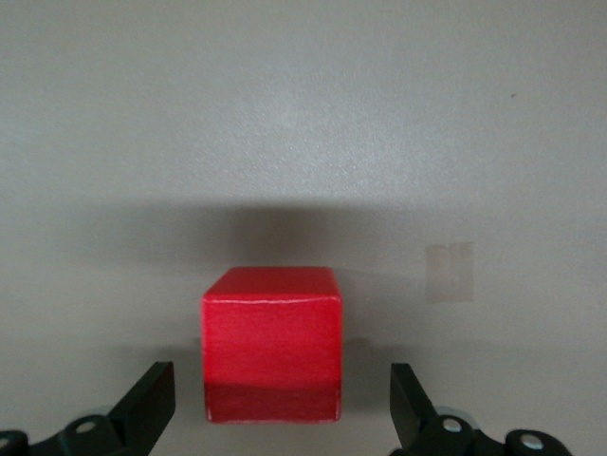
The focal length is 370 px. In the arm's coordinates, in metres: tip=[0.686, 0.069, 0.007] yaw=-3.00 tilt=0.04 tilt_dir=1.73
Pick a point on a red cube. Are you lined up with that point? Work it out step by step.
Red cube: pixel (272, 342)
Going straight down, the gripper lands at: (283, 371)
Offset right in the image: about -0.001 m
Offset up in the image: about 0.026 m
Image right, in the arm's axes = (cos(yaw), sin(yaw)) = (cos(-3.00), sin(-3.00)) = (-0.990, -0.141)
Image up, in the arm's axes = (-sin(yaw), cos(yaw)) = (0.141, -0.990)
Move = offset right * image right + offset up * image up = -0.001 * (-0.990, -0.141) + 0.026 * (0.141, -0.990) = (0.005, -0.026) m
New position = tip + move = (0.686, 0.069) + (0.005, -0.026) = (0.691, 0.043) m
Length of the move = sqrt(0.005^2 + (-0.026)^2) = 0.026 m
Lined up (within 0.02 m)? 0.026 >= 0.02, so no
